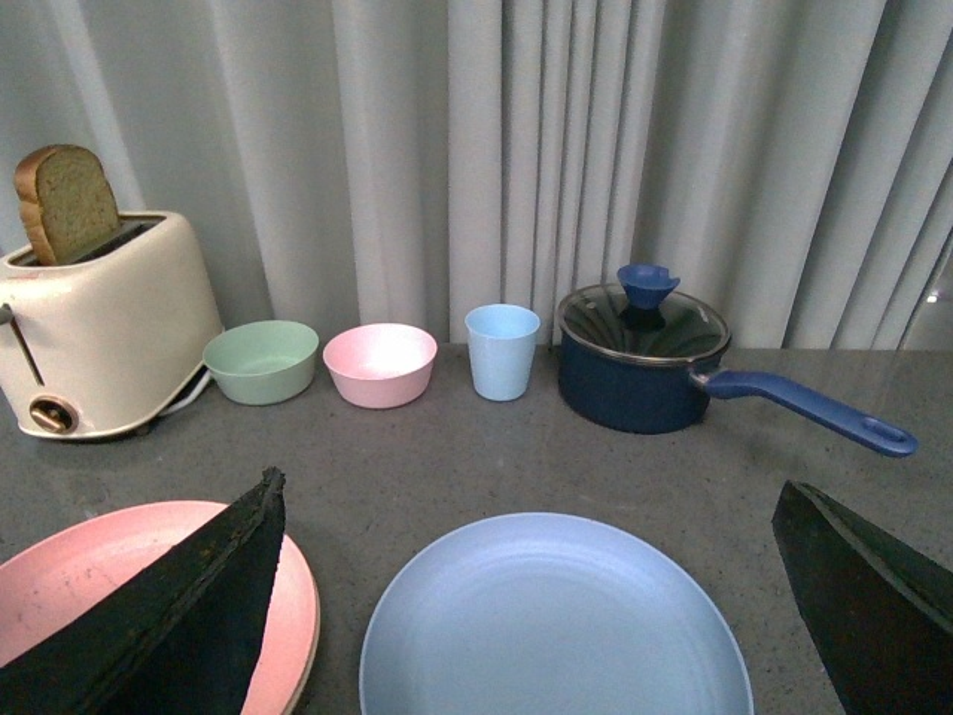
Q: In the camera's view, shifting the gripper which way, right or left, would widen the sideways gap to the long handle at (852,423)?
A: left
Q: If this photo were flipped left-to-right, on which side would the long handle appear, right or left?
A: left
